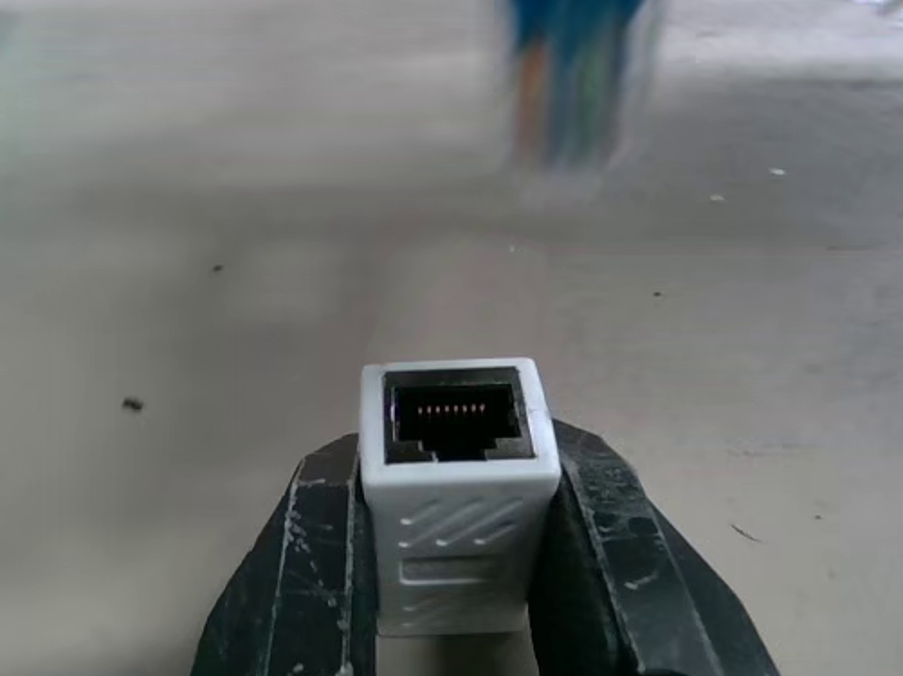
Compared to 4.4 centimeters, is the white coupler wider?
no
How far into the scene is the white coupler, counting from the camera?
8 centimeters
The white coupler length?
3 centimeters
